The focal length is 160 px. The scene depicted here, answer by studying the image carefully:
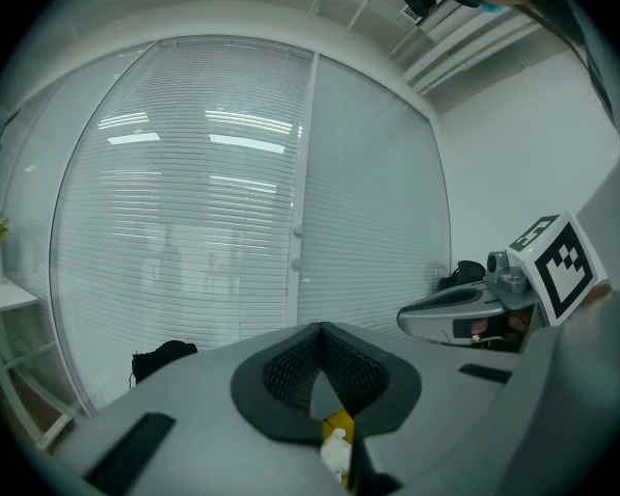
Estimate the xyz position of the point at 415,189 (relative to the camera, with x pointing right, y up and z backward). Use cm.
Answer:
(59.8, 33.6, -75.4)

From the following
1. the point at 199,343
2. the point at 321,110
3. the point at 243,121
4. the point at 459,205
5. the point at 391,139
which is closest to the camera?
the point at 199,343

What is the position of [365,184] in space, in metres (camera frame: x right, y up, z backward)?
(0.236, 0.277, -0.627)

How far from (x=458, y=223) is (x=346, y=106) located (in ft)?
3.482

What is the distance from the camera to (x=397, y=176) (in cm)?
70.5

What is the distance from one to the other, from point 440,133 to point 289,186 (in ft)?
5.202

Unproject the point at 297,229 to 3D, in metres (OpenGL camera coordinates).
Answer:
(-0.040, 0.058, -0.492)

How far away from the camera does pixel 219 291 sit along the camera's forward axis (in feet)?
1.408

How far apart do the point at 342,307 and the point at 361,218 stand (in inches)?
14.19

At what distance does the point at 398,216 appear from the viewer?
685mm

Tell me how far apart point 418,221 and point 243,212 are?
83.8 cm

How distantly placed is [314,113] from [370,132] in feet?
1.012

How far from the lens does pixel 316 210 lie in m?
0.545

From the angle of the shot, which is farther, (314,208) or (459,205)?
(459,205)

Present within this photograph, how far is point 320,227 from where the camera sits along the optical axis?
0.546 meters

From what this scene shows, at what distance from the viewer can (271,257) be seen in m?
0.486

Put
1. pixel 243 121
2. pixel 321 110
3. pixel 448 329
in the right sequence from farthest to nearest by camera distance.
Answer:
pixel 321 110 > pixel 243 121 > pixel 448 329

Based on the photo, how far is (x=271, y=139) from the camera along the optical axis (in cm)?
50.2

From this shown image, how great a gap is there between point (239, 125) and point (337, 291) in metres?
0.714

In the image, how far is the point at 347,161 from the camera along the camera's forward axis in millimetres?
604

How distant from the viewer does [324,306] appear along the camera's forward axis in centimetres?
53.5

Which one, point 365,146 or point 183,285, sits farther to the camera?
point 365,146

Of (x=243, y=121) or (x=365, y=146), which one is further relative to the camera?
(x=365, y=146)
